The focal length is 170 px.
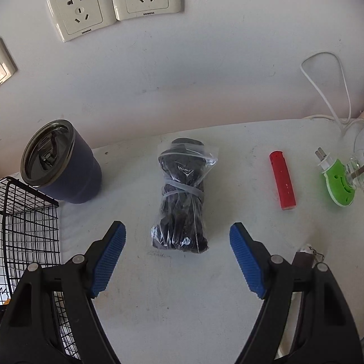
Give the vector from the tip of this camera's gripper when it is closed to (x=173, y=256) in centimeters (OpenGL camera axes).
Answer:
(-0.4, -4.4, -3.8)

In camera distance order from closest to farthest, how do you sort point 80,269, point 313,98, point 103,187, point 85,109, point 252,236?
point 80,269 → point 252,236 → point 103,187 → point 85,109 → point 313,98

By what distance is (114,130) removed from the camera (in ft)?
1.099

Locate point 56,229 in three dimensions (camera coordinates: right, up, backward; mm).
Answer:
(-165, -62, -176)

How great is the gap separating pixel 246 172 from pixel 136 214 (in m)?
0.140

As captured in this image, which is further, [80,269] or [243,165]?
[243,165]

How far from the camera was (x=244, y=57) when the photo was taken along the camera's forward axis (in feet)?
0.720

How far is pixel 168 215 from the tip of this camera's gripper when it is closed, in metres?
0.019

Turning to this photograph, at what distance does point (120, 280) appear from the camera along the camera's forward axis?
0.158m

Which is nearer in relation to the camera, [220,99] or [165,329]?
[165,329]

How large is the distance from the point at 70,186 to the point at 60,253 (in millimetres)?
104

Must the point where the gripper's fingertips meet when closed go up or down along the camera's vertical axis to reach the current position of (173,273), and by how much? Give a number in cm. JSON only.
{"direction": "down", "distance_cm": 6.1}

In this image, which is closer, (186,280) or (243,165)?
(186,280)

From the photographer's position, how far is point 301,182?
0.192 meters

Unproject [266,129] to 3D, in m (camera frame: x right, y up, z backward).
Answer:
(0.126, 0.078, -0.226)

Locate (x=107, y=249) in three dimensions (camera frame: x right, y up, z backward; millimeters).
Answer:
(-40, -36, -81)

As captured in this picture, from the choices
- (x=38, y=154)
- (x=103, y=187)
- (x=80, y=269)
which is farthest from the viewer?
(x=103, y=187)

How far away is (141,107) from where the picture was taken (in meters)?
0.298

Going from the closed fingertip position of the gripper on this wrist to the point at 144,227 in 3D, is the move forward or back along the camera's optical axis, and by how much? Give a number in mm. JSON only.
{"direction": "forward", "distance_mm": 51}

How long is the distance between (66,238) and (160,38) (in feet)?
0.977

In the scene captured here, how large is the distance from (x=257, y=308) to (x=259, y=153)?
0.631 ft

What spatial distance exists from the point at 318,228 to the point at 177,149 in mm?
208

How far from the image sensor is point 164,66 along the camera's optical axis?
226 millimetres

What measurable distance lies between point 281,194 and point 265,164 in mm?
46

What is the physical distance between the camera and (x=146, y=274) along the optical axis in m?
0.161

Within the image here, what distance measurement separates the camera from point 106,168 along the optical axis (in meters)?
0.209

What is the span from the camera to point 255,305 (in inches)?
5.56
